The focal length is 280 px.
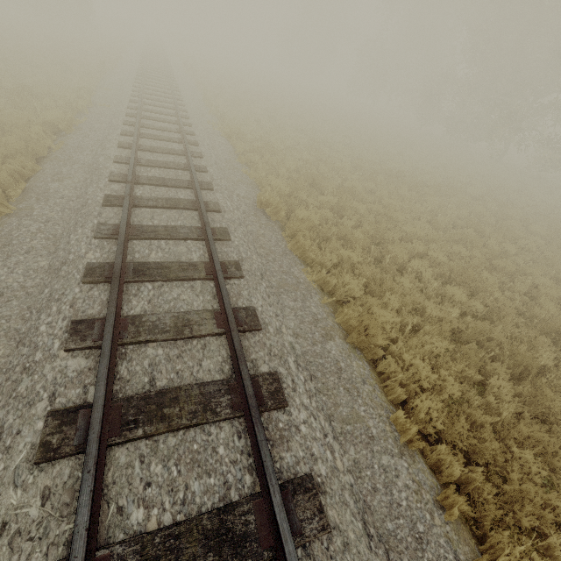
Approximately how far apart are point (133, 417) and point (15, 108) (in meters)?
13.4

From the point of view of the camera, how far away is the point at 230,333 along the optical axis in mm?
4047

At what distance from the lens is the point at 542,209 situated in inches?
627

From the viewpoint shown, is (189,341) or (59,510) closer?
(59,510)

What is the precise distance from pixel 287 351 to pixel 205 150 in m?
8.71

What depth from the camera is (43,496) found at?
7.87 ft

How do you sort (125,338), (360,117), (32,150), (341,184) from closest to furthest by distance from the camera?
(125,338) < (32,150) < (341,184) < (360,117)

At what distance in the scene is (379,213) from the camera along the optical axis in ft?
33.8

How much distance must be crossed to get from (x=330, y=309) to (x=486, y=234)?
28.4 ft

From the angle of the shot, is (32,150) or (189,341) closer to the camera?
(189,341)

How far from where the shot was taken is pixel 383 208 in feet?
35.4

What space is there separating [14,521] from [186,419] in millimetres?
1435

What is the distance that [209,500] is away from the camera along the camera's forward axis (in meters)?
2.63

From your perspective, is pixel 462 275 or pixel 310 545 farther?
pixel 462 275

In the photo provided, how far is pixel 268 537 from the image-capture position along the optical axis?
8.14 feet

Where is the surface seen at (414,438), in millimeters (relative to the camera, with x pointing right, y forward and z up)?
(1784, 3744, -2112)

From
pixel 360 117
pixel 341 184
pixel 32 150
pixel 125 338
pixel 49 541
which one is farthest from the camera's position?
pixel 360 117

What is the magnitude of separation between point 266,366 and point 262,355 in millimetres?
188

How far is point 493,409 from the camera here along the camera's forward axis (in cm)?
484

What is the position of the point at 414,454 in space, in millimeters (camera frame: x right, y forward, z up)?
(1757, 3688, -2287)
